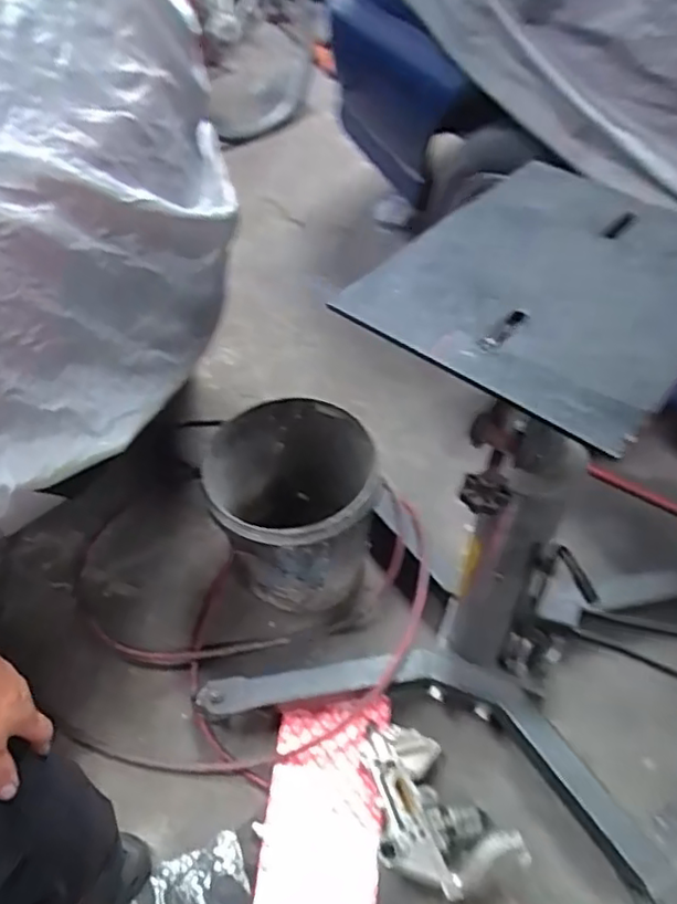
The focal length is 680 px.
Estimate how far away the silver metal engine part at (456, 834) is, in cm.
107.7
